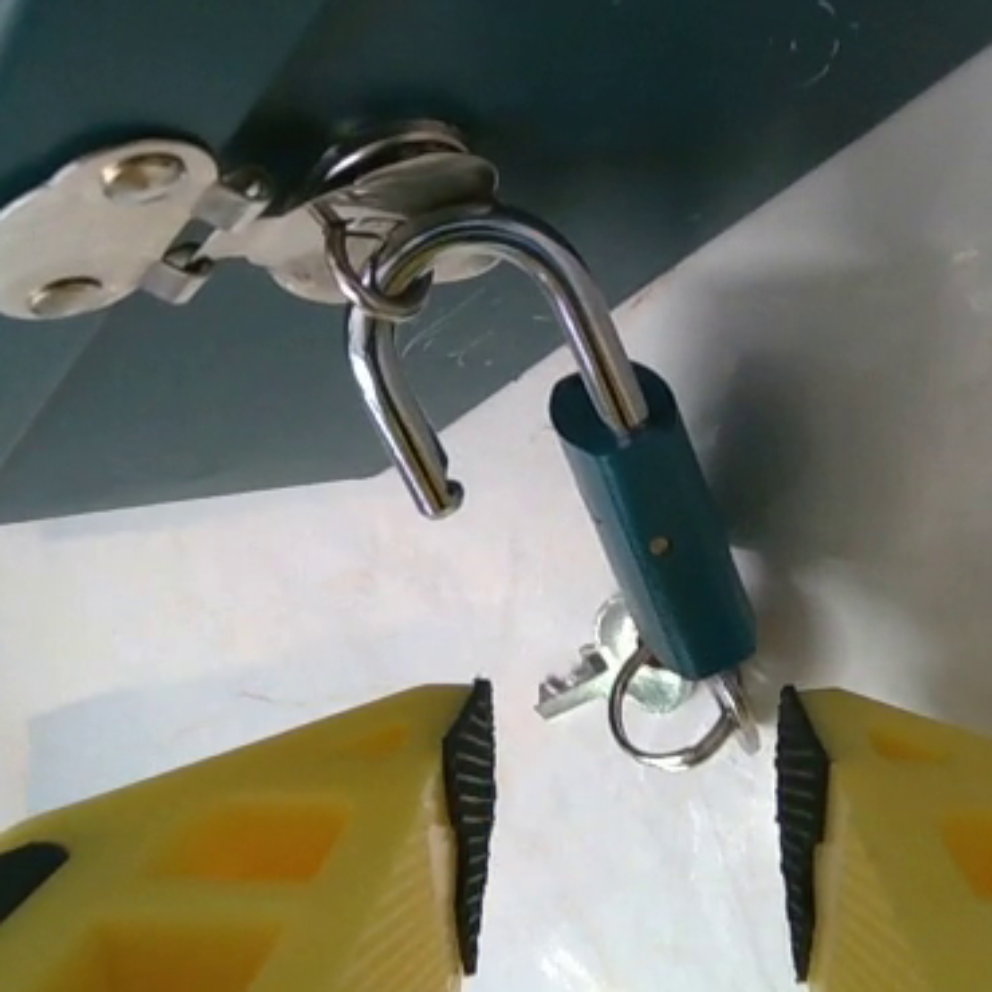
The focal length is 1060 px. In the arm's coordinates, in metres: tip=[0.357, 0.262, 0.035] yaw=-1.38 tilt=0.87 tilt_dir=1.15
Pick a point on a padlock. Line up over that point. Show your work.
Padlock: pixel (660, 521)
Going straight down, the gripper lands at: (719, 705)
Error right in the image ≈ -0.002 m
Error up in the image ≈ 0.019 m
Image right, in the arm's axes = (cos(yaw), sin(yaw)) = (cos(-1.38), sin(-1.38)) = (0.190, -0.982)
Image up, in the arm's axes = (-sin(yaw), cos(yaw)) = (0.982, 0.190)
Move = error right * image right + error up * image up = -0.002 * (0.190, -0.982) + 0.019 * (0.982, 0.190) = (0.018, 0.006) m
Target = tip + move = (0.357, 0.262) + (0.018, 0.006) = (0.375, 0.268) m
Distance to move = sqrt(0.018^2 + 0.006^2) = 0.019 m
Already lined up (within 0.02 m)? 0.019 < 0.02, so yes
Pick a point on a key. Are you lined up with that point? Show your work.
Key: pixel (642, 695)
Going straight down, the gripper lands at: (719, 705)
Error right in the image ≈ -0.020 m
Error up in the image ≈ -0.005 m
Image right, in the arm's axes = (cos(yaw), sin(yaw)) = (cos(-1.38), sin(-1.38)) = (0.190, -0.982)
Image up, in the arm's axes = (-sin(yaw), cos(yaw)) = (0.982, 0.190)
Move = error right * image right + error up * image up = -0.020 * (0.190, -0.982) + (-0.005) * (0.982, 0.190) = (-0.009, 0.019) m
Target = tip + move = (0.357, 0.262) + (-0.009, 0.019) = (0.348, 0.281) m
Distance to move = sqrt((-0.009)^2 + 0.019^2) = 0.021 m
Lined up (within 0.02 m)? 0.021 >= 0.02, so no
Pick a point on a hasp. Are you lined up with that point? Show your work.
Hasp: pixel (89, 239)
Going straight down, the gripper lands at: (719, 705)
Error right in the image ≈ -0.011 m
Error up in the image ≈ 0.042 m
Image right, in the arm's axes = (cos(yaw), sin(yaw)) = (cos(-1.38), sin(-1.38)) = (0.190, -0.982)
Image up, in the arm's axes = (-sin(yaw), cos(yaw)) = (0.982, 0.190)
Move = error right * image right + error up * image up = -0.011 * (0.190, -0.982) + 0.042 * (0.982, 0.190) = (0.039, 0.019) m
Target = tip + move = (0.357, 0.262) + (0.039, 0.019) = (0.396, 0.281) m
Distance to move = sqrt(0.039^2 + 0.019^2) = 0.043 m
Lined up (within 0.02 m)? 0.043 >= 0.02, so no
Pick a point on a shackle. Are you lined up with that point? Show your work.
Shackle: pixel (550, 264)
Going straight down, the gripper lands at: (719, 705)
Error right in the image ≈ -0.001 m
Error up in the image ≈ 0.042 m
Image right, in the arm's axes = (cos(yaw), sin(yaw)) = (cos(-1.38), sin(-1.38)) = (0.190, -0.982)
Image up, in the arm's axes = (-sin(yaw), cos(yaw)) = (0.982, 0.190)
Move = error right * image right + error up * image up = -0.001 * (0.190, -0.982) + 0.042 * (0.982, 0.190) = (0.041, 0.009) m
Target = tip + move = (0.357, 0.262) + (0.041, 0.009) = (0.398, 0.271) m
Distance to move = sqrt(0.041^2 + 0.009^2) = 0.042 m
Lined up (within 0.02 m)? 0.042 >= 0.02, so no
